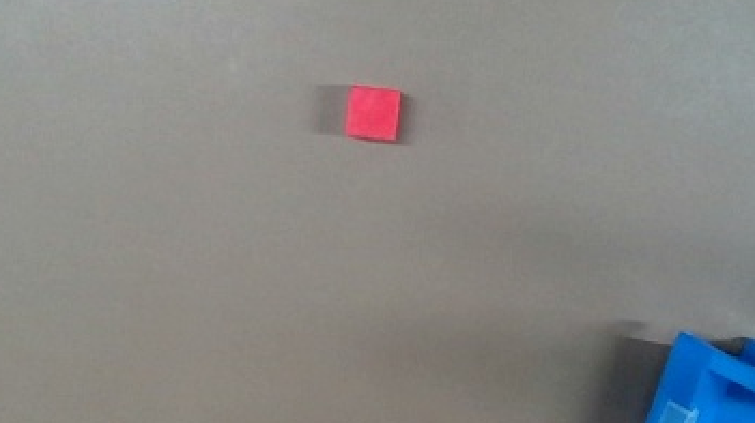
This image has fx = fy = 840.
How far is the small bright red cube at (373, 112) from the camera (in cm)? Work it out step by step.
Real span ≈ 3.6 cm
Edge pixels: (371, 138), (376, 86)
Span in the image = √((376 - 371)² + (138 - 86)²) = 52 px
Distance = focal length × real span / span in the image = 840 × 3.6 / 52 = 58.2 cm
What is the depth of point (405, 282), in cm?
63.2
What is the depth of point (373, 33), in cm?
59.9
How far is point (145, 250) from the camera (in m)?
0.632
